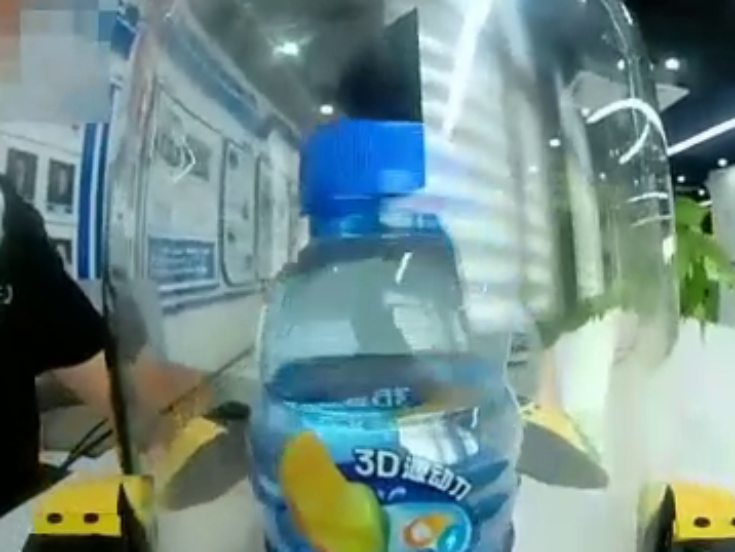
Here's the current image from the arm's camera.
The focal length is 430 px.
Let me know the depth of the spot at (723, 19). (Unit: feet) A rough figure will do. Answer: About 6 ft
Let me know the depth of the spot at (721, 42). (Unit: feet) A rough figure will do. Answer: About 7 ft
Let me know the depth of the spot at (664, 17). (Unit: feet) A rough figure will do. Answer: About 7 ft
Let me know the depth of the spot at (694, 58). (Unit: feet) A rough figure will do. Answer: About 8 ft
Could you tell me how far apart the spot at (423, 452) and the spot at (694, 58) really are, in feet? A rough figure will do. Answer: About 13 ft
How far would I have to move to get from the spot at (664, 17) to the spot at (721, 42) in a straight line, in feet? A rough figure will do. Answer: About 2 ft
